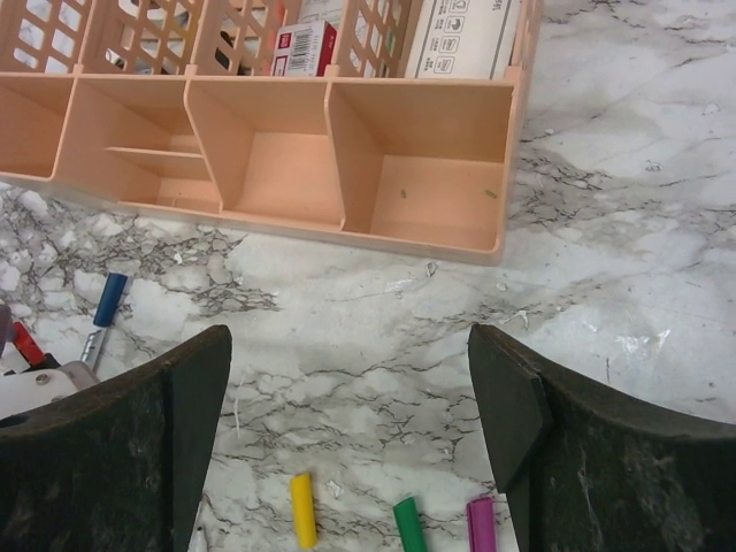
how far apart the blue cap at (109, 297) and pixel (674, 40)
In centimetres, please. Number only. 39.4
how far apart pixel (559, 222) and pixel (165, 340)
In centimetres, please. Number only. 27.2
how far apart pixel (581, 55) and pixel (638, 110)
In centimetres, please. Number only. 4.7
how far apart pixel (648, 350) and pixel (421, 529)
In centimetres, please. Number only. 15.4
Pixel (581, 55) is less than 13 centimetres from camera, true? no
